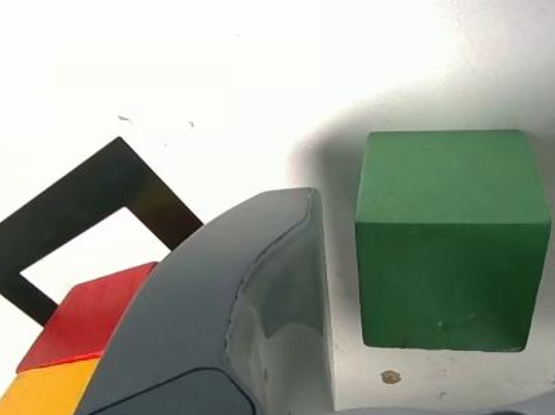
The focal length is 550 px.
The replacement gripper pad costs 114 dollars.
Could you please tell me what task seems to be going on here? The gripper seems to be handling or picking up coloured blocks.
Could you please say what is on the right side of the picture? It is a green cube.
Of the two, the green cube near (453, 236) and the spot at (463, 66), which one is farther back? the spot at (463, 66)
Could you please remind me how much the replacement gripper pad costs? The replacement gripper pad costs 114 dollars.
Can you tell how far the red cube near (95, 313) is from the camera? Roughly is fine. about 180 mm
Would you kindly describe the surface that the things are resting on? They are resting on a plain white surface with a few small marks on it.
